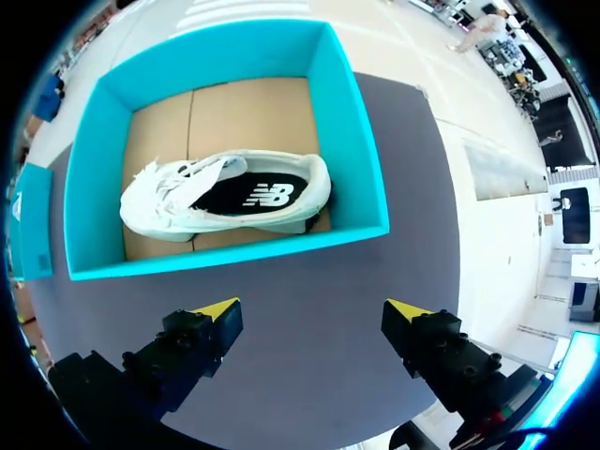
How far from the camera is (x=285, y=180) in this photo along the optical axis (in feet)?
0.738

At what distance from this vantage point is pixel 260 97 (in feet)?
0.878

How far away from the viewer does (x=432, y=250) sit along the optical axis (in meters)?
0.344

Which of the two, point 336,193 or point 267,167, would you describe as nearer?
point 267,167

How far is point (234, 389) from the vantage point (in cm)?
25.6

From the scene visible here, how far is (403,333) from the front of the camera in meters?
0.081

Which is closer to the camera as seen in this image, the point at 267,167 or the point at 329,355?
the point at 267,167

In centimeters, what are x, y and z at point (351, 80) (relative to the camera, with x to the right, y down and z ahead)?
(4.0, -15.8, 16.1)

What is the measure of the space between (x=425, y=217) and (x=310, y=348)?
319mm

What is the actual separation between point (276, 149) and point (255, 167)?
0.087 m

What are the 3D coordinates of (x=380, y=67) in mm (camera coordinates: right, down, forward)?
(355, -863, 728)

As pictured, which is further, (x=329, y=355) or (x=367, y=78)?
(x=367, y=78)

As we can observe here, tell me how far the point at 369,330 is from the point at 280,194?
0.274m

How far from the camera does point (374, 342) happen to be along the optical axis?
0.314 meters

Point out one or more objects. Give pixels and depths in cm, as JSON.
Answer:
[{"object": "cardboard floor", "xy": [245, 107], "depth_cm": 26.3}, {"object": "white shoe", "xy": [170, 201], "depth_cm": 14.5}, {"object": "table", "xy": [309, 272], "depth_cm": 28.9}]

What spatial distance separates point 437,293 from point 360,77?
1.621 ft

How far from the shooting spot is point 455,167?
1347 millimetres

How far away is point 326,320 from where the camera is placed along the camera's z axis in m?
0.294
